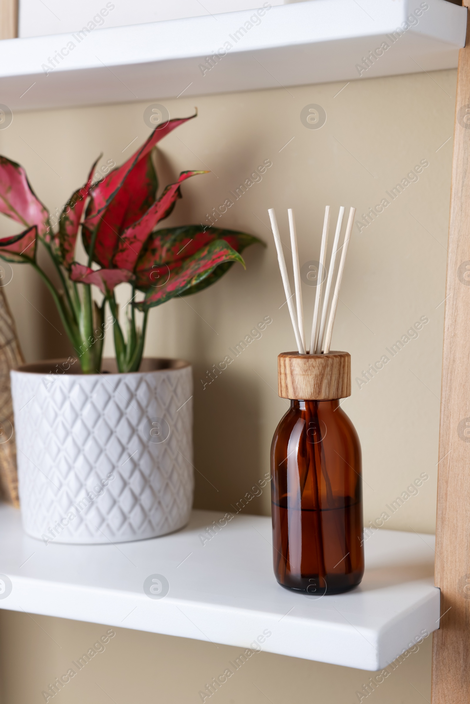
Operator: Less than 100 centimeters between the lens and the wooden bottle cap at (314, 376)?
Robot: Yep
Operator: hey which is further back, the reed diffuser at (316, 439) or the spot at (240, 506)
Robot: The spot at (240, 506) is more distant.
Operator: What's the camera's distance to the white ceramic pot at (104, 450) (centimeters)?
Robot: About 74.8 centimeters from the camera.
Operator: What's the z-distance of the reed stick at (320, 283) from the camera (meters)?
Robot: I'd estimate 0.661 meters.
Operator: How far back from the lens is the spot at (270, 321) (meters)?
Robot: The spot at (270, 321) sits about 0.827 meters away.
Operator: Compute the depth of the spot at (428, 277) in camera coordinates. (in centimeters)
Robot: 76.0 centimeters.
